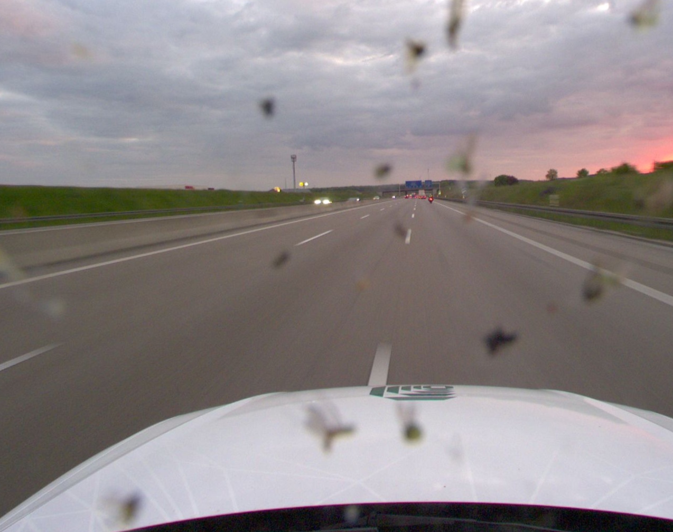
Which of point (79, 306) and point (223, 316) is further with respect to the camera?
point (79, 306)

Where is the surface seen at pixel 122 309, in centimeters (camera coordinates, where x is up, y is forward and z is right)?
(-52, 760, -284)

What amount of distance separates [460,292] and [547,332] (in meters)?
2.31

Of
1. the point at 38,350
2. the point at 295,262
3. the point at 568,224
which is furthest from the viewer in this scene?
the point at 568,224

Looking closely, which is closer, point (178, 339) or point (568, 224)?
point (178, 339)

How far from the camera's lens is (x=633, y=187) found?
23.5 m

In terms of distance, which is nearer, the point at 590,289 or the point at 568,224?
the point at 590,289

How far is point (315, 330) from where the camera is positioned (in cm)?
594

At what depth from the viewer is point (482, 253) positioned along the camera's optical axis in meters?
12.2

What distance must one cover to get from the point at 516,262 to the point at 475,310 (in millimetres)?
4675

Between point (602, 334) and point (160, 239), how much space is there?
51.6 feet

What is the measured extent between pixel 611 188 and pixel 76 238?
2461cm

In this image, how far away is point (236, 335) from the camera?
233 inches

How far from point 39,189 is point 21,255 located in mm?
41914

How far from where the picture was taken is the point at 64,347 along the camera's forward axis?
19.1 ft

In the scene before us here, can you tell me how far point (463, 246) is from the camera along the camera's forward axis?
14.0 m

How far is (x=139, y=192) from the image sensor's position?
64.6 meters

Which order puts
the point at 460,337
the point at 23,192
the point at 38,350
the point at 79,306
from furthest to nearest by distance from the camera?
the point at 23,192
the point at 79,306
the point at 38,350
the point at 460,337

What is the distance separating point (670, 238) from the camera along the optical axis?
43.0ft

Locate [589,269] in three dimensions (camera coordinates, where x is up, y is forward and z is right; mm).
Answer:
(-91, 9218, 4794)

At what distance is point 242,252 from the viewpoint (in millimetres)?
14457

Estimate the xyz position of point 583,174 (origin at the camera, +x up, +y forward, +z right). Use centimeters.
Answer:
(630, 3363, 1751)

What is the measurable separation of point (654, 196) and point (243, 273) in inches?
733
